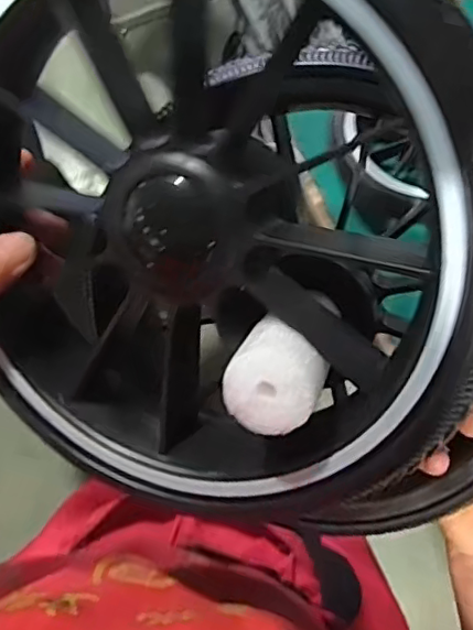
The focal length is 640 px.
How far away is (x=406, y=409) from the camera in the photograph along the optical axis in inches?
8.40

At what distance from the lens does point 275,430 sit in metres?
0.221

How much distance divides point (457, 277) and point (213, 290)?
8.8cm

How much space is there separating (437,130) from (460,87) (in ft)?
0.045

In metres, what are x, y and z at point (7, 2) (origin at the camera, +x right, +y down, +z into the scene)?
(-0.082, -0.111, 0.217)

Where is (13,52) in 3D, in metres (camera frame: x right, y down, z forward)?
(-0.084, -0.099, 0.233)

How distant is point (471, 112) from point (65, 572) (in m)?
0.304

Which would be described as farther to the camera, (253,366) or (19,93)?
(19,93)

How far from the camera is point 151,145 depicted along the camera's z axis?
0.227 metres

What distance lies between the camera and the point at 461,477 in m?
0.305

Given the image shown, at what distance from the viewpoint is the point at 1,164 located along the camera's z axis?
27.6cm

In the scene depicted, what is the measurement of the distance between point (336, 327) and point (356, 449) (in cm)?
6.4

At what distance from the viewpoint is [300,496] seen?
245 millimetres

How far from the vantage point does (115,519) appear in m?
0.486

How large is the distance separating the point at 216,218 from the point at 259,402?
6.5 cm

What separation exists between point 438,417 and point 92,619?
181mm

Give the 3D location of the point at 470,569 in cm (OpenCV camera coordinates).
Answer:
(11.9, 12.6, 34.7)

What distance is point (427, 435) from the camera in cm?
21.6

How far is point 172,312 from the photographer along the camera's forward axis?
0.821 ft
